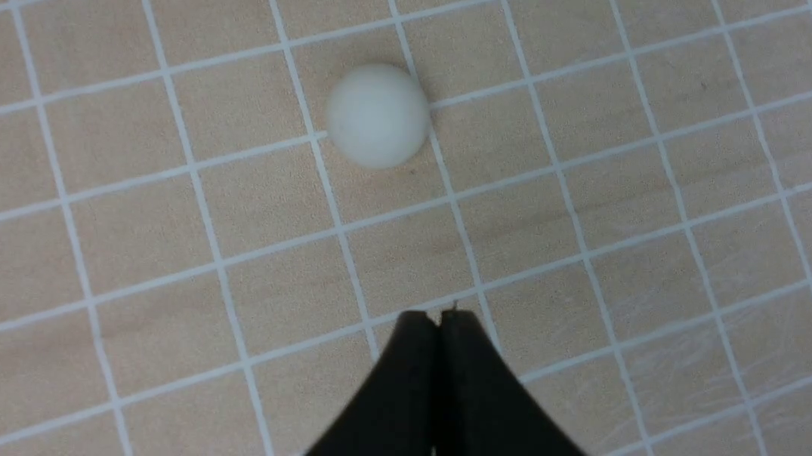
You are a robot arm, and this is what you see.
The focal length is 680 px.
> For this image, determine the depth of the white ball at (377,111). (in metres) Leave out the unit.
0.247
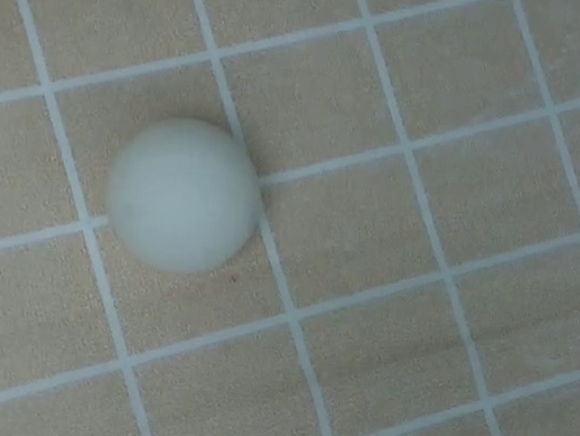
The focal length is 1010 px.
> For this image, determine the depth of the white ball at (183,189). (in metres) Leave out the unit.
0.249
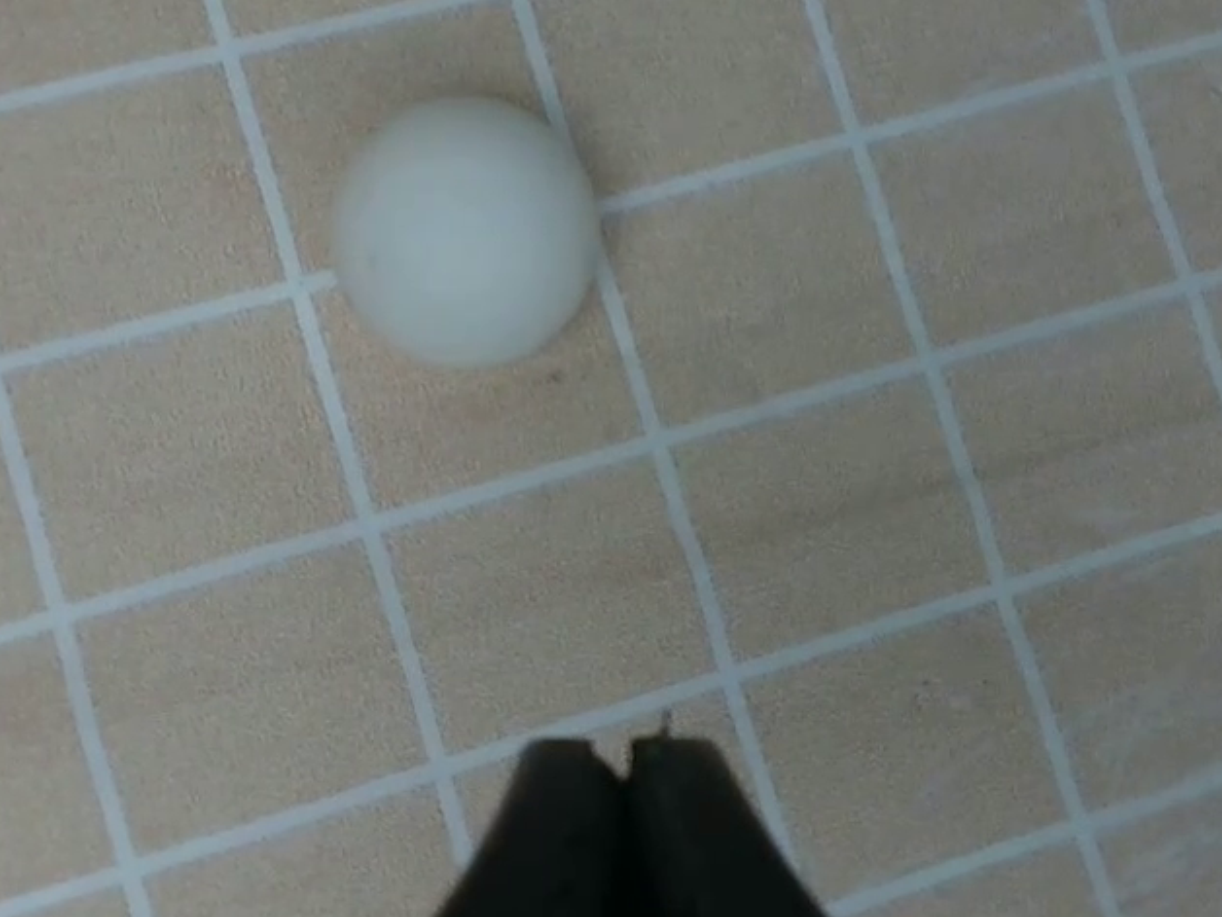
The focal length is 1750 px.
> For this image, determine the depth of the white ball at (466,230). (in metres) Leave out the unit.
0.247
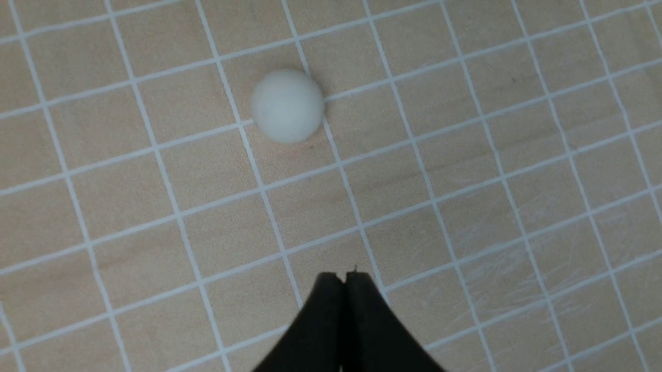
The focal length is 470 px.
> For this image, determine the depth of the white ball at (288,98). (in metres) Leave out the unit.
0.240
